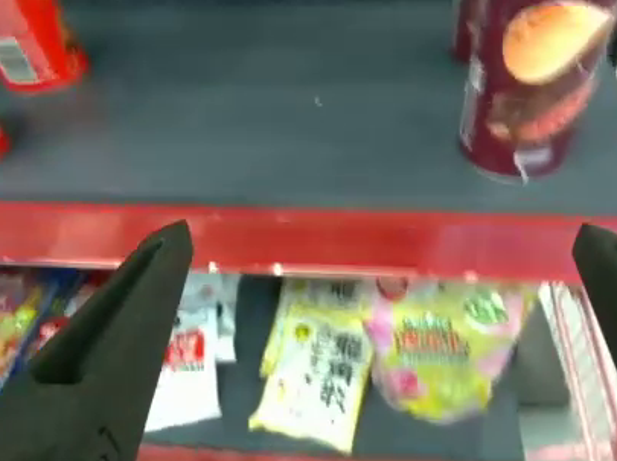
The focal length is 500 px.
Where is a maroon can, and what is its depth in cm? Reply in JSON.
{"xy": [546, 19], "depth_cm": 21.9}
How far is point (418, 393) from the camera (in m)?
0.593
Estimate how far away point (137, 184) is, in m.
0.307
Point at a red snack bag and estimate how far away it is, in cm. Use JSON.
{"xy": [11, 9], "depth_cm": 35.1}
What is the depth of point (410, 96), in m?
0.359
